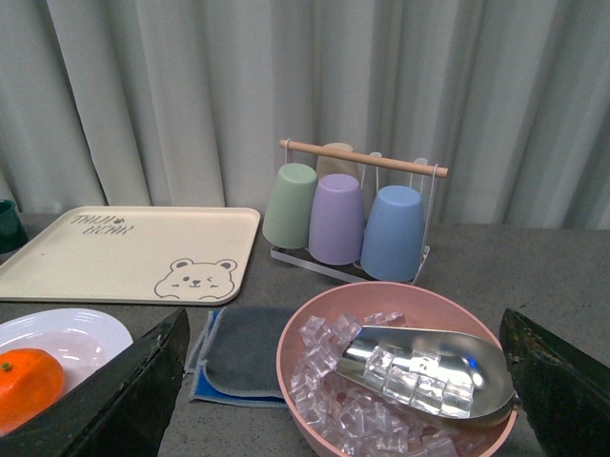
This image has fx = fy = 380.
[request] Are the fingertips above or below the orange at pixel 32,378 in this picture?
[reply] Above.
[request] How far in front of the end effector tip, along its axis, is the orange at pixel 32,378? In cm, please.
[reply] 17 centimeters.
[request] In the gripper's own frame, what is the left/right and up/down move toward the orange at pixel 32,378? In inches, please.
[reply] Left by 11 inches, then down by 9 inches.
